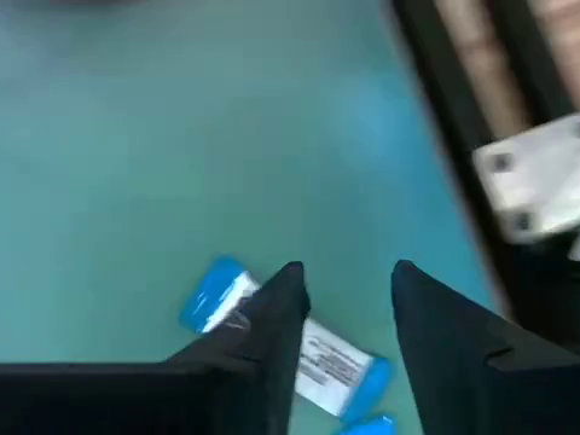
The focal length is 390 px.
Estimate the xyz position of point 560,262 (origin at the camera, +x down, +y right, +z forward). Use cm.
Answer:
(2.0, 11.6, 16.0)

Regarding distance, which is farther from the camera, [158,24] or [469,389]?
[158,24]

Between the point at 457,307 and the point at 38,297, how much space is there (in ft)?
0.677

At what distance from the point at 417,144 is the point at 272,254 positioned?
0.351ft

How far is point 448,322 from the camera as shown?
7.0 cm

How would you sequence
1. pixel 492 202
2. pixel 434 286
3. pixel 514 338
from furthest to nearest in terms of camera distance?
pixel 492 202
pixel 434 286
pixel 514 338

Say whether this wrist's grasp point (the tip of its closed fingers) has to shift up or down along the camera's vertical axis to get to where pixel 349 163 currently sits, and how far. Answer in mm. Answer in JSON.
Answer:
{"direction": "up", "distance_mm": 49}

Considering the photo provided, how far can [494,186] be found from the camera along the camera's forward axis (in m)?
0.193

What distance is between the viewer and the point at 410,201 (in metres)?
0.224

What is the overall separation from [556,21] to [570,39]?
0.014 metres

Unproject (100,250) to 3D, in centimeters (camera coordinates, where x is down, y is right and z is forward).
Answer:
(1.7, -9.7, 21.0)

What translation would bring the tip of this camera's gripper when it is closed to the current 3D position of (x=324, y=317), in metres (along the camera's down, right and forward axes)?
(0.034, 0.000, 0.101)

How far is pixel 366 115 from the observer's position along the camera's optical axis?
0.749 feet

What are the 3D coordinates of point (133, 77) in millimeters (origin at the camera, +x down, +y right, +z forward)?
(-76, -85, 221)

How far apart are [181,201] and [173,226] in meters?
0.014

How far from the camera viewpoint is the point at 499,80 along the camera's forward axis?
0.210 meters

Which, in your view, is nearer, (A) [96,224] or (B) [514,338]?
(B) [514,338]

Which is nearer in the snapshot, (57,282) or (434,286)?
(434,286)

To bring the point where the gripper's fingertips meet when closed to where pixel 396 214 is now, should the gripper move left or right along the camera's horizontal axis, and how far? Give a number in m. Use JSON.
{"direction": "right", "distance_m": 0.043}

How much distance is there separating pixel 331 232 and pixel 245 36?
12.3 cm

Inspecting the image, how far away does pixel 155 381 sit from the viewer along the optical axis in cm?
3.5

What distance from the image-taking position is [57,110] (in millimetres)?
216

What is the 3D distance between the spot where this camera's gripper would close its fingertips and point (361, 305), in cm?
11.0

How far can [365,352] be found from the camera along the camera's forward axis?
0.190 meters

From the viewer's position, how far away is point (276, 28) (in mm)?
230

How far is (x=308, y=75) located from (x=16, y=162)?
0.162m

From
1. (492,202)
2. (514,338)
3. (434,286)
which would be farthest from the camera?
(492,202)
